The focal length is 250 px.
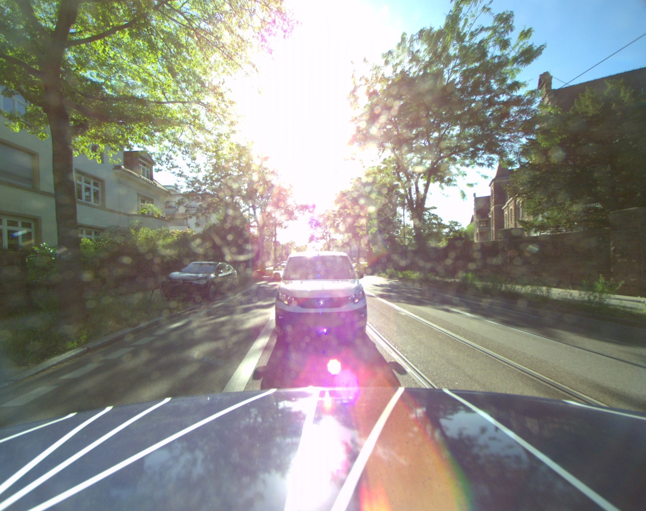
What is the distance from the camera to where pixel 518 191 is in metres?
15.8

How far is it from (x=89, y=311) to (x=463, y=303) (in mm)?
11499

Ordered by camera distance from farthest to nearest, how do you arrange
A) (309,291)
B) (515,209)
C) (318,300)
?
(515,209) > (309,291) > (318,300)

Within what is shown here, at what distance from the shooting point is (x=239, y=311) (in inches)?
333

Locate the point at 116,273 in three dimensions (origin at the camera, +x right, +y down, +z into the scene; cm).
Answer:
(-938, 82, 1102)

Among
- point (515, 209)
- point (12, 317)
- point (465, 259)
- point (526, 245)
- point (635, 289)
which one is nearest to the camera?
point (12, 317)

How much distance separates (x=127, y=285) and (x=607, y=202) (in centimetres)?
2427

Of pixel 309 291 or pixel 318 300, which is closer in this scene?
pixel 318 300

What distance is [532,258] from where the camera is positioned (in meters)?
11.6

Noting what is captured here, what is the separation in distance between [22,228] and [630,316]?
74.5 ft

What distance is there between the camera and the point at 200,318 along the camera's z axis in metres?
7.67

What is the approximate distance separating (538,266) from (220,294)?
47.2ft

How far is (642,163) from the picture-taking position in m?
9.95

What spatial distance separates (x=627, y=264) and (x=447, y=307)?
5681mm

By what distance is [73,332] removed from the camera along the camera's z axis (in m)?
5.05

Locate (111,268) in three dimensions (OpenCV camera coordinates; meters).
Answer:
(-8.93, 0.56, 10.26)

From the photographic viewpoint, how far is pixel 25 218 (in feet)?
37.8

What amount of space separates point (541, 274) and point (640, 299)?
3.37 meters

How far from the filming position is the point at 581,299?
622 centimetres

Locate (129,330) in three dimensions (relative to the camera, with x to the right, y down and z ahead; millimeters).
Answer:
(-4619, 1796, 5760)

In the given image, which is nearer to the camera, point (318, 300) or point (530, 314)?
point (318, 300)

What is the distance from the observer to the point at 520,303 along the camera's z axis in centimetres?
836

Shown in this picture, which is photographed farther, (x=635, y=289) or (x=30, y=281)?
(x=635, y=289)
